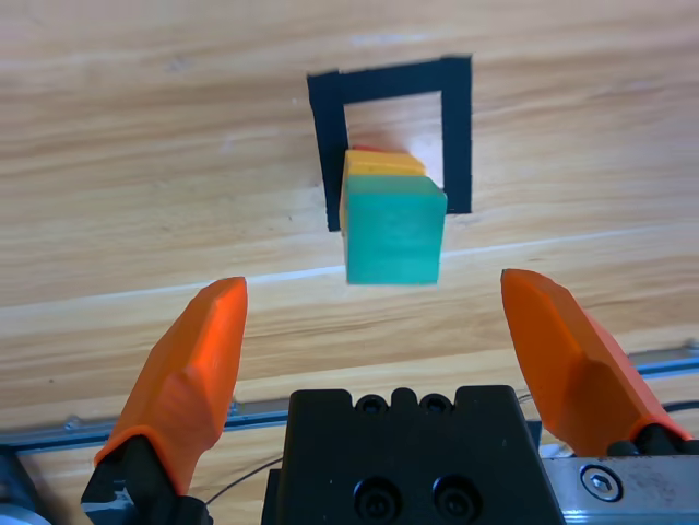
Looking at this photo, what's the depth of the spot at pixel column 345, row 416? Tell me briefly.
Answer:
Maybe 7.6 cm.
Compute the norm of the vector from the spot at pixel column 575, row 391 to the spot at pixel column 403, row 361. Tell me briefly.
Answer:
~25.8 cm
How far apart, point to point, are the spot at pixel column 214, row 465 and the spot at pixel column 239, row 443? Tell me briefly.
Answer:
Roughly 3.6 cm.
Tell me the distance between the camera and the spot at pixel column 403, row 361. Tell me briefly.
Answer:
35.3 cm.
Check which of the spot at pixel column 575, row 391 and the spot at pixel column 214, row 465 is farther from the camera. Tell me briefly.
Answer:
It's the spot at pixel column 214, row 465.
